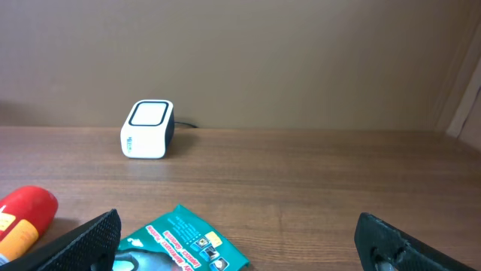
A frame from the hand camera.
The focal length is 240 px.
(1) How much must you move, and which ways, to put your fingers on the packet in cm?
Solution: 7.1 centimetres left, 16.2 centimetres down, 13.2 centimetres forward
